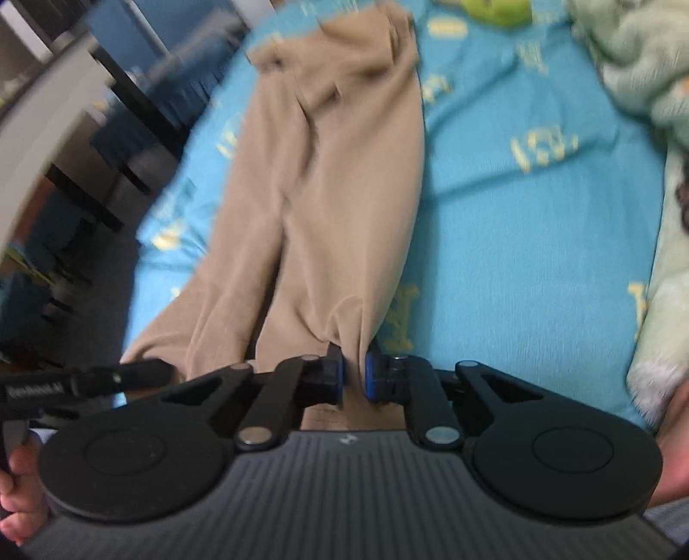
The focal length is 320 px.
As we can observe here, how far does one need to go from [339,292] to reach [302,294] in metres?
0.025

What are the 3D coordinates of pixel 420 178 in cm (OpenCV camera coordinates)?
(5.3, -6.8, 23.5)

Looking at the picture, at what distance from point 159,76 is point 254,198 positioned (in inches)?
39.03

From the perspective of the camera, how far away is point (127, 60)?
977mm

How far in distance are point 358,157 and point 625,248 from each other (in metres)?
0.234

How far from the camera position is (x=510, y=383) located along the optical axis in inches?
2.97

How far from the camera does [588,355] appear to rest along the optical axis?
159 mm

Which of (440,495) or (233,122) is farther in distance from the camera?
(233,122)

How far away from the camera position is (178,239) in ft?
1.076

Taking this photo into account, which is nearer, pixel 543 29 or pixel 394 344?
pixel 394 344

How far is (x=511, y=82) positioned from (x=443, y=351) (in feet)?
1.015

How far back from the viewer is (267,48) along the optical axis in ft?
1.371

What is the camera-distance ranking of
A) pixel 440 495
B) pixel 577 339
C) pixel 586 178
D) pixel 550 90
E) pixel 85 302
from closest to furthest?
pixel 440 495, pixel 577 339, pixel 586 178, pixel 550 90, pixel 85 302

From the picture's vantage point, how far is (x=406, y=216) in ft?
0.652

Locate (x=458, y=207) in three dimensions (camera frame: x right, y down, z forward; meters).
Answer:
(0.083, -0.046, 0.234)

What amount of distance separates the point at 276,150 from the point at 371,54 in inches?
6.73

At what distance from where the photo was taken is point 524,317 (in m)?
0.185

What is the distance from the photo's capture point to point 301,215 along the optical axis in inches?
9.46

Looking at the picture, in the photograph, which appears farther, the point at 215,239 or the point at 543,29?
the point at 543,29

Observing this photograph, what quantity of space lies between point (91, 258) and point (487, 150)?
179.3 centimetres

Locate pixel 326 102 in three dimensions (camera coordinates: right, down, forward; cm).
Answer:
(-2.6, -18.3, 32.4)

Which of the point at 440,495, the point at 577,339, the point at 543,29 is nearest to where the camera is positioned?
the point at 440,495

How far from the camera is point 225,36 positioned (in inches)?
31.03
